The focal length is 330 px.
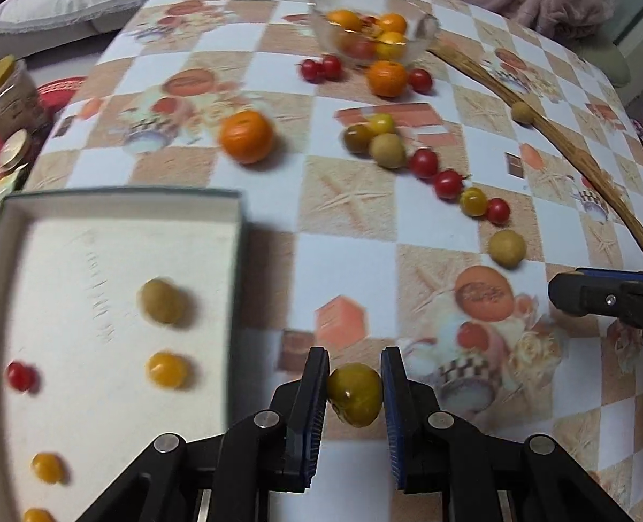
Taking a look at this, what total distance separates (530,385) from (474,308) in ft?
0.25

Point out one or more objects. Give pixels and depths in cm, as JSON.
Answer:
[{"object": "orange", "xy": [247, 137], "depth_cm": 20.3}, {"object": "white box tray", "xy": [101, 249], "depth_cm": 19.0}, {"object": "yellow-green tomato", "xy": [356, 392], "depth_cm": 10.9}]

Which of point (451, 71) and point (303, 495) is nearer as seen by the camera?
point (303, 495)

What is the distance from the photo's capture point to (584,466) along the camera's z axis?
6.64 inches

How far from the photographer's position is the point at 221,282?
194mm

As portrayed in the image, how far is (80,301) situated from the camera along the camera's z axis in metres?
0.18

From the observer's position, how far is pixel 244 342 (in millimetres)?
187

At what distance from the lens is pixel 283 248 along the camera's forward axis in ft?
0.69

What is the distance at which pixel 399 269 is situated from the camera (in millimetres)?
212

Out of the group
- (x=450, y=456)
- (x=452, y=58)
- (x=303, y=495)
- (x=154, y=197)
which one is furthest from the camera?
(x=452, y=58)

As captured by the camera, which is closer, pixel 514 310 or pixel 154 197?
pixel 154 197

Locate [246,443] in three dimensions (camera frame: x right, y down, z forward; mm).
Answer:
(-18, 41, 65)

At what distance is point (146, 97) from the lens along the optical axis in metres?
0.24

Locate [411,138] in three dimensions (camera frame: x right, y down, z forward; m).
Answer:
(0.072, -0.102, 0.251)

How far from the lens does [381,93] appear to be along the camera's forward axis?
255 millimetres

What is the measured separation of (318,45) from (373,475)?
371mm

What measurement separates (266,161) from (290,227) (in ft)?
0.18

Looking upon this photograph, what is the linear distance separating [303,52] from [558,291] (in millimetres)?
298
